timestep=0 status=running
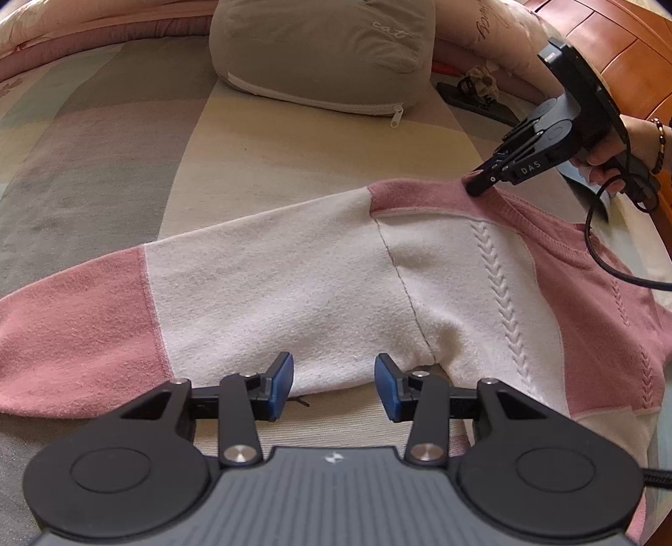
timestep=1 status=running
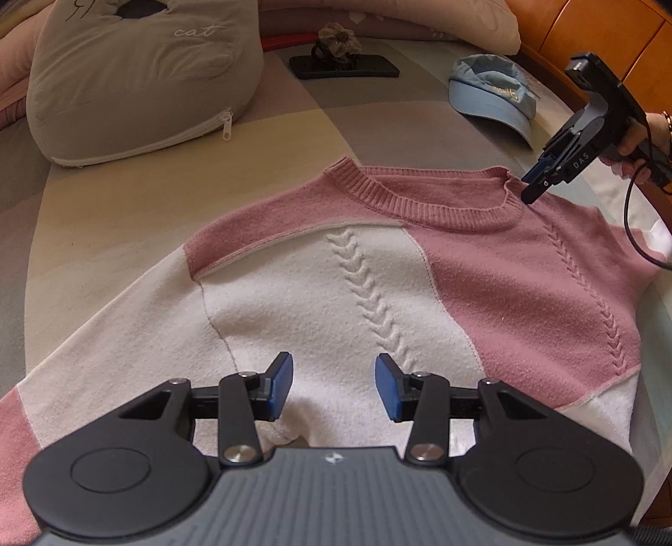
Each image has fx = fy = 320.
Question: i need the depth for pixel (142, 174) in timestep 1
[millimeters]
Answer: ~263 millimeters

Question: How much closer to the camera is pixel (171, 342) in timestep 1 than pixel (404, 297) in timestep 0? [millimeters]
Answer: 33 millimeters

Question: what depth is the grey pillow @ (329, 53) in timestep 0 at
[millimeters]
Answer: ~308 millimeters

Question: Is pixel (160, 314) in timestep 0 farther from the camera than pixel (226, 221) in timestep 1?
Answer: no

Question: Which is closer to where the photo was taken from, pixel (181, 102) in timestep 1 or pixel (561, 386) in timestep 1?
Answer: pixel (561, 386) in timestep 1

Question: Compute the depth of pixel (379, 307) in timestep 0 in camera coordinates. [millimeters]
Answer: ~226 millimeters

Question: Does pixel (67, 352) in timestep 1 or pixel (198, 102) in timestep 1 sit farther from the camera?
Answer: pixel (198, 102) in timestep 1

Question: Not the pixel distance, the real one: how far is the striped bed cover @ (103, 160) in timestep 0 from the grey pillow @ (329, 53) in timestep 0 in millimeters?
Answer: ~275 millimeters

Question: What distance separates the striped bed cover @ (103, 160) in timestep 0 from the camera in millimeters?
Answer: ~244 millimeters

